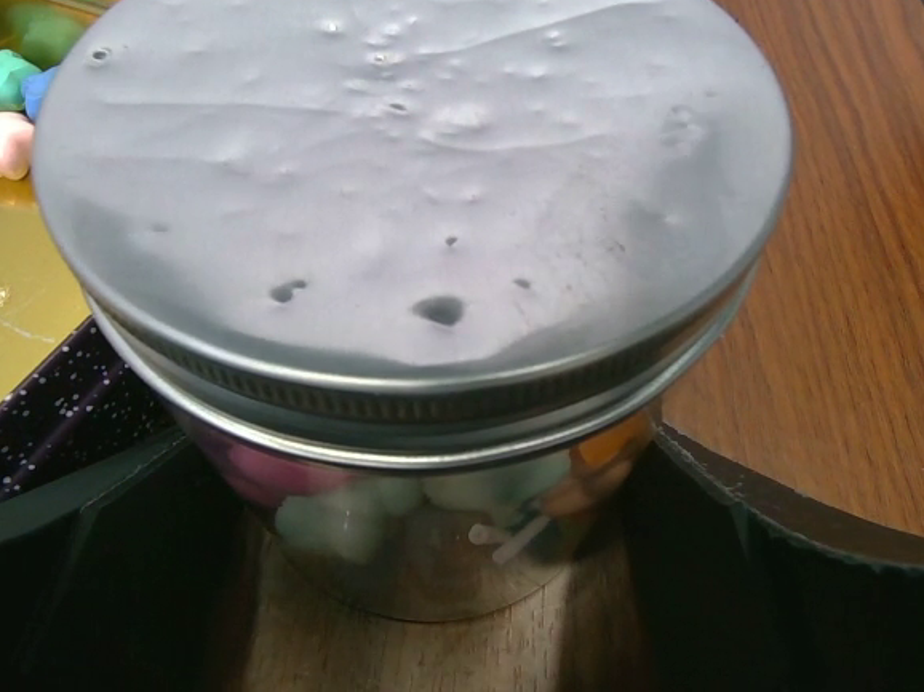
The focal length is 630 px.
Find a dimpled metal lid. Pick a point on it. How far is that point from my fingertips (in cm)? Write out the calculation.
Where the fingertips would meet: at (433, 416), depth ≈ 14.8 cm
Dimpled metal lid: at (378, 160), depth ≈ 6.3 cm
Ahead = object depth - fingertip depth = 6.3 - 14.8 = -8.5 cm
Right of the fingertips ≈ -0.1 cm
Down from the fingertips ≈ -4.0 cm
Total distance = sqrt(ahead^2 + right^2 + down^2) = sqrt((-8.5)^2 + (-0.1)^2 + (-4.0)^2) = 9.4 cm
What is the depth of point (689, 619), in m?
0.097
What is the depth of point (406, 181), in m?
0.061
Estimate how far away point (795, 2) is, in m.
0.280
